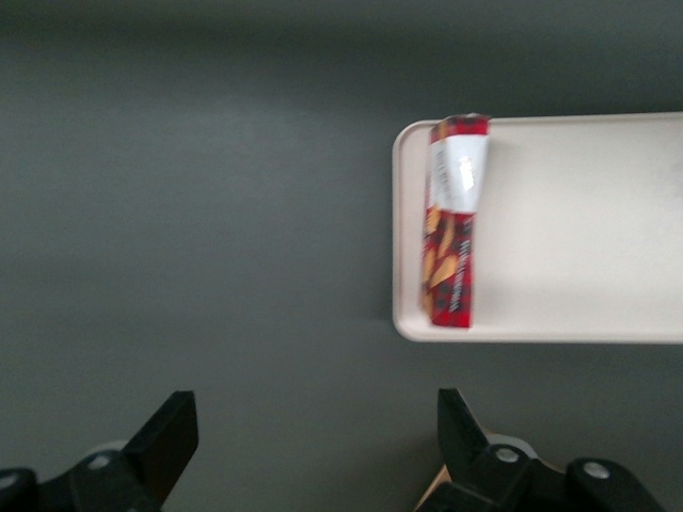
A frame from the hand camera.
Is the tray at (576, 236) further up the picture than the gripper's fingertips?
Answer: yes
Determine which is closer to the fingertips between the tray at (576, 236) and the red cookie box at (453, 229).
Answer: red cookie box
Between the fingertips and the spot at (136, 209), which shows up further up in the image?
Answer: the spot at (136, 209)
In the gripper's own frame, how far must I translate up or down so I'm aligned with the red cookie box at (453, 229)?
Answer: 4.1 cm up
